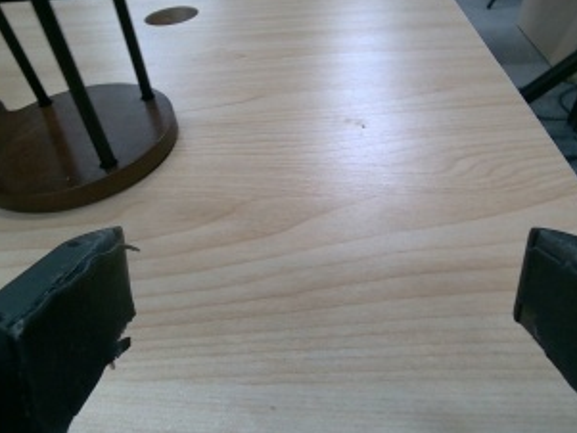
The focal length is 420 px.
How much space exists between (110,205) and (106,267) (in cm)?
12.3

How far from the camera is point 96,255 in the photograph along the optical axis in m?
0.080

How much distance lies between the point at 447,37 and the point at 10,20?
425 mm

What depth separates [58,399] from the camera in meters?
0.065

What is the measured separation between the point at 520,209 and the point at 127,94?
0.716 ft

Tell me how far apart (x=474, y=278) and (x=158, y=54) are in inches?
11.11

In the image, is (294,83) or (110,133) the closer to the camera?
(110,133)

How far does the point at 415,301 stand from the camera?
144 mm

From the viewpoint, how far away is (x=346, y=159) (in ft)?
0.673

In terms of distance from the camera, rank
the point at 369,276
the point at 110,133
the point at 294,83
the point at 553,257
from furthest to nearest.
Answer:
the point at 294,83
the point at 110,133
the point at 369,276
the point at 553,257

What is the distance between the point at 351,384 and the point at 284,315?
0.107ft

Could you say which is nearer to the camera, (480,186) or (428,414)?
(428,414)

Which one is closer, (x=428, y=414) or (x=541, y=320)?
(x=541, y=320)

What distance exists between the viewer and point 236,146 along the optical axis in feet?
0.728

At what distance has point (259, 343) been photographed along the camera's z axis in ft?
0.449

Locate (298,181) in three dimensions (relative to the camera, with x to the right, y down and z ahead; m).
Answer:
(0.004, -0.017, 0.197)

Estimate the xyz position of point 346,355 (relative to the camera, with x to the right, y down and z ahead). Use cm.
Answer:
(1.8, 4.4, 13.2)

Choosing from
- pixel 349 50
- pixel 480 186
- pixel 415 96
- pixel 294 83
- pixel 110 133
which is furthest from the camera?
pixel 349 50

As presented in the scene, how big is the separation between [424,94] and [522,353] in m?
0.163

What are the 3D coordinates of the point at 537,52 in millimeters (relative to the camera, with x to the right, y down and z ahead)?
(1026, -676, 1710)

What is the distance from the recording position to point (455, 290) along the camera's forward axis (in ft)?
0.480

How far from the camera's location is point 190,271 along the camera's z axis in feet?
0.531

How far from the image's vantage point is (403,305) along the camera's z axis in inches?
5.65
